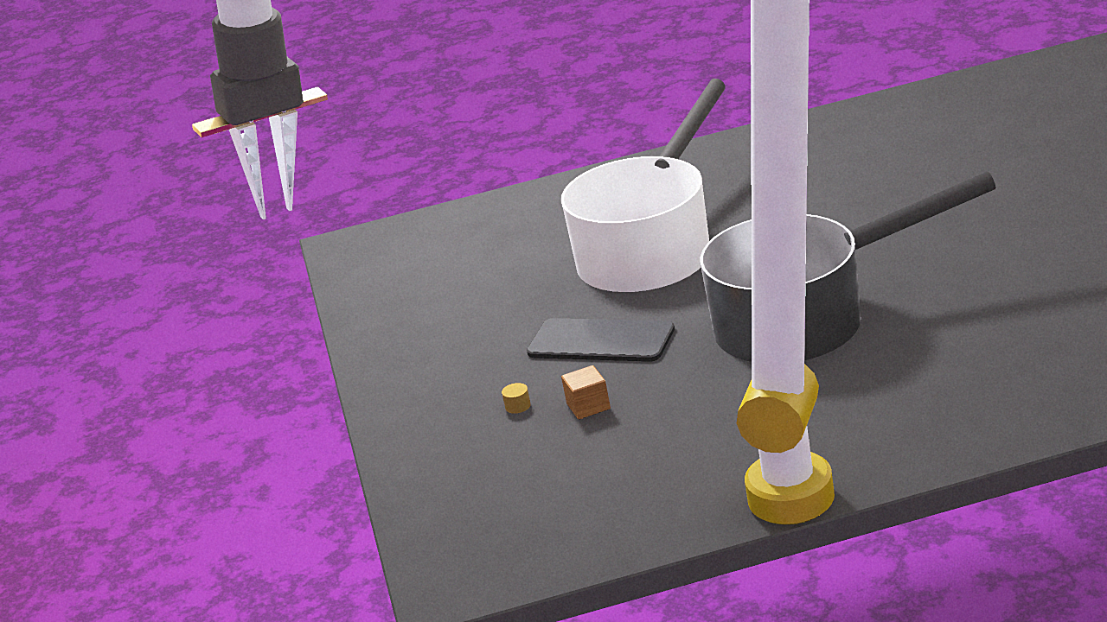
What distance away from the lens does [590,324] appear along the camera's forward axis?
226.9 cm

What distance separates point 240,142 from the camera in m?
1.87

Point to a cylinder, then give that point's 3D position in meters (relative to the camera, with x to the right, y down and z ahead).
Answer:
(515, 398), at (-0.041, 0.095, 2.137)

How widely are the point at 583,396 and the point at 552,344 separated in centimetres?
15.7

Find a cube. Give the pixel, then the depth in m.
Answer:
[585,392], 2.101 m

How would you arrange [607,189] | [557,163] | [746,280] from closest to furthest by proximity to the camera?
[746,280]
[607,189]
[557,163]

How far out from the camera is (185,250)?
446.9cm

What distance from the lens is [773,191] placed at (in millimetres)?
1719

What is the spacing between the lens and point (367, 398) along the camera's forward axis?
2228mm

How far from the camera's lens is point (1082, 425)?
1.95 m

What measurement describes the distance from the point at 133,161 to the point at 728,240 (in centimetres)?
302.3

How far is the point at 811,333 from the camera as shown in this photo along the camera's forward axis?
212.3 cm

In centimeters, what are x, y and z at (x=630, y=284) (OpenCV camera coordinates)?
(9.0, -3.1, 233.0)

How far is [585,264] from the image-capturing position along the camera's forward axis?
2.35m

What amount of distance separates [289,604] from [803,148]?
5.834 feet

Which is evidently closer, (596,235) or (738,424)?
(738,424)

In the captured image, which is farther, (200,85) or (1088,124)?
(200,85)

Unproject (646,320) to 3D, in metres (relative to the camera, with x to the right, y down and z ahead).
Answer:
(0.106, 0.011, 2.254)

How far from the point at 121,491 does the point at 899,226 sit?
6.310ft
